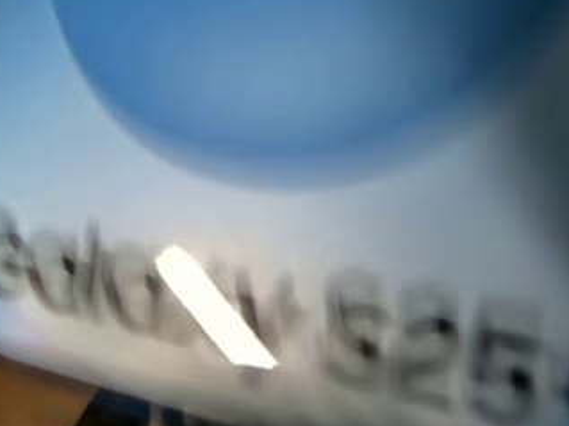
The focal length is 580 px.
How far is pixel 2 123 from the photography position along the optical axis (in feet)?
0.200

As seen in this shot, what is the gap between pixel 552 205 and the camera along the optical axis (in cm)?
5.4

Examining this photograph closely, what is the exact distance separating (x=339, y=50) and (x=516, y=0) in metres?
0.015

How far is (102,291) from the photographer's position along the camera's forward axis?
60 mm

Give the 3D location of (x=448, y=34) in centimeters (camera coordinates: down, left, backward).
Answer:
(-1.6, -1.4, -5.4)

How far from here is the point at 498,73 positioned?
5.4cm

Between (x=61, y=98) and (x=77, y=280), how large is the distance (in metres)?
0.020

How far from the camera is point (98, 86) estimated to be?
0.194 feet

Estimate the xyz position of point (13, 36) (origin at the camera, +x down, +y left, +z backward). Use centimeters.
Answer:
(-2.0, 3.0, -6.1)

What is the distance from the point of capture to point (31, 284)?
61 millimetres

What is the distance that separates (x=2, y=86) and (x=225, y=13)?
0.088 feet

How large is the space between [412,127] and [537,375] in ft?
0.077

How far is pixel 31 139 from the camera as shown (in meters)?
0.060

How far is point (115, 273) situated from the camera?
2.33 inches

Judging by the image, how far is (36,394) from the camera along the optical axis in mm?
297

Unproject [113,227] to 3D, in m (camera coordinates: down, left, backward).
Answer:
(0.002, 0.018, -0.059)

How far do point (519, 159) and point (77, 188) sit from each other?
42 mm
